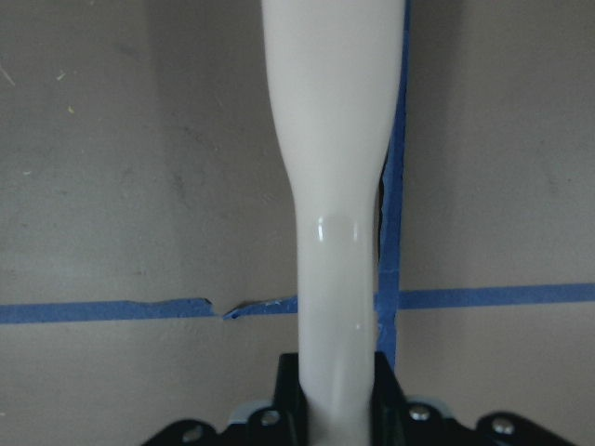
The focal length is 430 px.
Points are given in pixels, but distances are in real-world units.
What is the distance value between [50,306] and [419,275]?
6.79 inches

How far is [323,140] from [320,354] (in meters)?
0.06

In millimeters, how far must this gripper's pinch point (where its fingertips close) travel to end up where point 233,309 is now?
63

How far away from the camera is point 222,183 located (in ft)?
0.61

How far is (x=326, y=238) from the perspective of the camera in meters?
0.12

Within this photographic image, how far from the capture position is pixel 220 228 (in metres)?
0.19

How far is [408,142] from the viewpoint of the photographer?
18.2 centimetres

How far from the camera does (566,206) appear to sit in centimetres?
19.3

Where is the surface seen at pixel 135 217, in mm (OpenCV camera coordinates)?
(-72, -3, 189)

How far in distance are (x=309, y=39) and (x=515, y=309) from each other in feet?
0.54

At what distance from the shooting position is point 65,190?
185 millimetres

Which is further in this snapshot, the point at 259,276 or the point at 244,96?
the point at 259,276

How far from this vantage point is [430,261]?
0.652 feet

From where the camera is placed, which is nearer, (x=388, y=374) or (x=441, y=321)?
(x=388, y=374)

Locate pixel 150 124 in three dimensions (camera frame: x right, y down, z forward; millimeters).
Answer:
(-61, -41, 178)

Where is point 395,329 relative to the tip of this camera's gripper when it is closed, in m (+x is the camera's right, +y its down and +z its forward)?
(0.035, -0.007, 0.049)

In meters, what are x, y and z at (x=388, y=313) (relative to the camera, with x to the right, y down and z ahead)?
(0.043, 0.043, 0.206)

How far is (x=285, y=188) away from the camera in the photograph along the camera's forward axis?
18.7 centimetres

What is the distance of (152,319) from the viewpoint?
0.670 ft

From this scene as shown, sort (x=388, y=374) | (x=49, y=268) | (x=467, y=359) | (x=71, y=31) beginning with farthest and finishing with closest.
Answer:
(x=467, y=359)
(x=49, y=268)
(x=71, y=31)
(x=388, y=374)

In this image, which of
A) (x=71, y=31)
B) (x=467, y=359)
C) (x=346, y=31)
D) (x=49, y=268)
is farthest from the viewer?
(x=467, y=359)

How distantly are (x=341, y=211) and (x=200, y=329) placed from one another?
0.379 feet

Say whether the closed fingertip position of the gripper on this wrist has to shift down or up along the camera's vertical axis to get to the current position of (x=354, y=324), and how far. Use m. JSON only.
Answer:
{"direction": "up", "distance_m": 0.028}

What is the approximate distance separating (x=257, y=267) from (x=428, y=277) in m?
0.08

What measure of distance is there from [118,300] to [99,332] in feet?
0.07

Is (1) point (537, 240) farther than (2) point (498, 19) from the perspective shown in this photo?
Yes

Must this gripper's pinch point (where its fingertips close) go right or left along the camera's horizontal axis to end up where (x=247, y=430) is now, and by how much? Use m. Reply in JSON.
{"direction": "left", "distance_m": 0.025}
